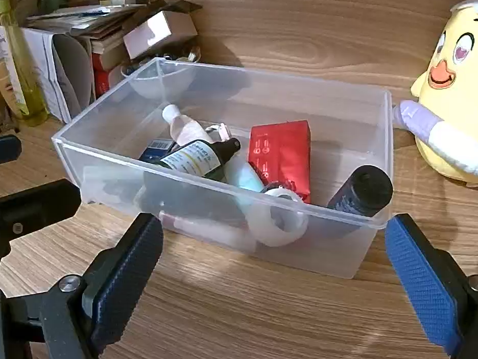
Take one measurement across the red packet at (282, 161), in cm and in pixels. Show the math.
Actual size ~ 5.4 cm
Edge pixels: (248, 161), (309, 161)
Size in the image = 309 - 248 = 61 px
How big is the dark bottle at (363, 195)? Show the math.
Actual size ~ 3.0 cm
Edge pixels: (349, 213), (384, 171)
Size in the image = sqrt((384 - 349)**2 + (213 - 171)**2) = 55 px
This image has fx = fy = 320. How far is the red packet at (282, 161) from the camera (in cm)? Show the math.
Distance from the camera = focal length * actual size / size in the image = 320 * 5.4 / 61 = 28.3 cm
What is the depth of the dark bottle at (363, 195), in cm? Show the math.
Distance from the camera = focal length * actual size / size in the image = 320 * 3.0 / 55 = 17.5 cm
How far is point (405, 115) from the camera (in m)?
0.262
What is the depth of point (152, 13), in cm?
35.6
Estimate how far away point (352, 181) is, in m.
0.163
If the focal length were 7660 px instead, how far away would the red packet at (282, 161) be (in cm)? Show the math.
Distance from the camera = focal length * actual size / size in the image = 7660 * 5.4 / 61 = 678.1 cm
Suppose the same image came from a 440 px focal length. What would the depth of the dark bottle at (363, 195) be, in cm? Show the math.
Distance from the camera = focal length * actual size / size in the image = 440 * 3.0 / 55 = 24.0 cm
